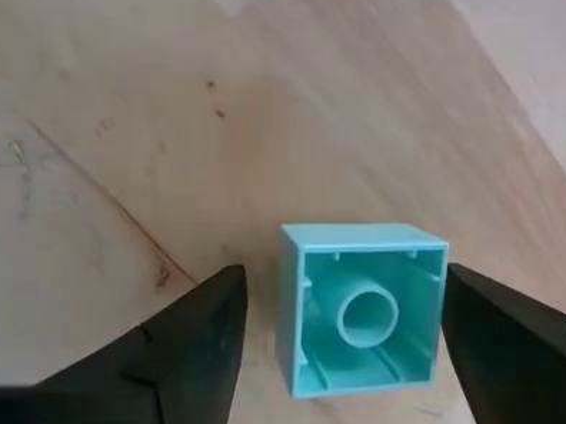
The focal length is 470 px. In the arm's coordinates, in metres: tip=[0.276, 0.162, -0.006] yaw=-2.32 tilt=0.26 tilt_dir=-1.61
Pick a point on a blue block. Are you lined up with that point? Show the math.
Blue block: at (362, 271)
Going straight down, the gripper lands at: (353, 290)
Error right in the image ≈ 0.000 m
Error up in the image ≈ 0.006 m
Image right, in the arm's axes = (cos(yaw), sin(yaw)) = (cos(-2.32), sin(-2.32)) = (-0.681, -0.732)
Image up, in the arm's axes = (-sin(yaw), cos(yaw)) = (0.732, -0.681)
Move = error right · image right + error up · image up = 0.000 · (-0.681, -0.732) + 0.006 · (0.732, -0.681) = (0.004, -0.004) m
New position = tip + move = (0.276, 0.162) + (0.004, -0.004) = (0.280, 0.158) m
Distance to move = √(0.004² + (-0.004)²) = 0.006 m
Lined up (within 0.02 m)? 0.006 < 0.02, so yes
